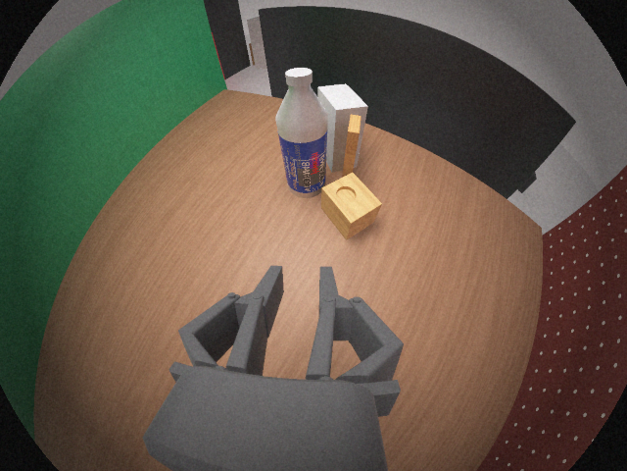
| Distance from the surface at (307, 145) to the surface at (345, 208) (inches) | 3.9 |
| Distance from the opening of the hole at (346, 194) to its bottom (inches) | 0.3 |
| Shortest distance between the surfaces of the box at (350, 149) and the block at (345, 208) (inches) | 0.3 |
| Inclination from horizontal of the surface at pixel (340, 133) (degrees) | 90 |
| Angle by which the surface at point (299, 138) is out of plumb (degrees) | 0 |
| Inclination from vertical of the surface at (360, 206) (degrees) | 90 |
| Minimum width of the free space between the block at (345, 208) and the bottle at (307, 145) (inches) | 1.0 |
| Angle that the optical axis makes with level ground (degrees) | 65 |
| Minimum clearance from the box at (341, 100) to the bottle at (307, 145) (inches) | 0.7 |
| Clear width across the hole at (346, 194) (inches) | 1.1 |
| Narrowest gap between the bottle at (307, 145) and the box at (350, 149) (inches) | 1.1 |
